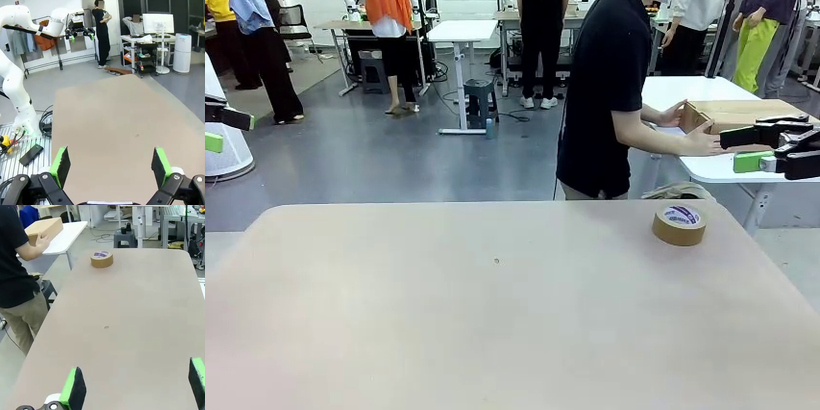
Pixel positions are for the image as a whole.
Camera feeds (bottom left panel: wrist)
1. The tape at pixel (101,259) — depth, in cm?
Looks like 89.5 cm.
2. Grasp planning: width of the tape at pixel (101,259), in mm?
Approximately 106 mm.
